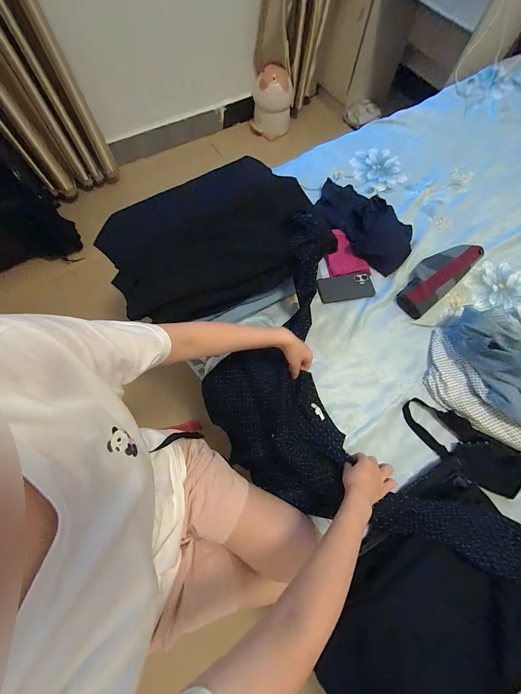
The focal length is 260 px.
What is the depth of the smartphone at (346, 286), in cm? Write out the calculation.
Opposite edges: (318, 292), (372, 283)
Actual size across the line of sight ≈ 16.5 cm
Size in the image = sqrt((372 - 318)^2 + (292 - 283)^2) = 55 px
Distance = focal length * actual size / size in the image = 260 * 16.5 / 55 = 78.0 cm
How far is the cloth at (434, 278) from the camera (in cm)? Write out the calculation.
Opposite edges: (405, 313), (476, 245)
Actual size across the line of sight ≈ 28.9 cm
Size in the image = sqrt((476 - 405)^2 + (313 - 245)^2) = 98 px
Distance = focal length * actual size / size in the image = 260 * 28.9 / 98 = 76.7 cm
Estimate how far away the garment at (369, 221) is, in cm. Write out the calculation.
Opposite edges: (324, 182), (404, 262)
Actual size across the line of sight ≈ 35.7 cm
Size in the image = sqrt((404 - 324)^2 + (262 - 182)^2) = 113 px
Distance = focal length * actual size / size in the image = 260 * 35.7 / 113 = 82.1 cm
